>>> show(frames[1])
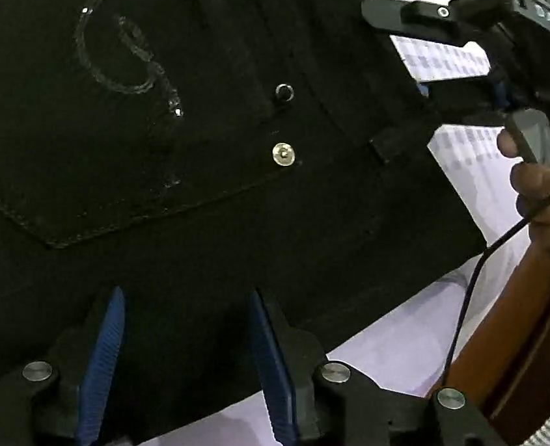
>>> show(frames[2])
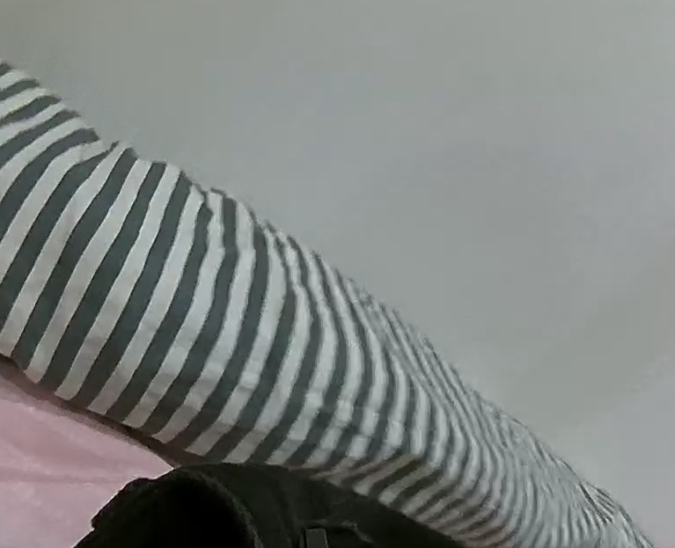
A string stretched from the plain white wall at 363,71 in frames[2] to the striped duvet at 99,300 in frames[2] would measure 231 mm.
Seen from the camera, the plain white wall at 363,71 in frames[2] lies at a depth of 333 mm.
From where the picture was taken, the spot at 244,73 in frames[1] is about 163 mm away.
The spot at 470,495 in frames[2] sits 276 mm from the camera.
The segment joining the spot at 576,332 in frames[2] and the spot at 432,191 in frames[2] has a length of 188 mm.
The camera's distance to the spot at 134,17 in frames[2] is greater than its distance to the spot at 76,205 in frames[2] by 109 mm.
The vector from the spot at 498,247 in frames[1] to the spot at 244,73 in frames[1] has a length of 265 mm.
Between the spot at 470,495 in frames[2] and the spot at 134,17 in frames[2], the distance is 349 mm.
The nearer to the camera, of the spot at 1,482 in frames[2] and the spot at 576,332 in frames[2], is the spot at 1,482 in frames[2].
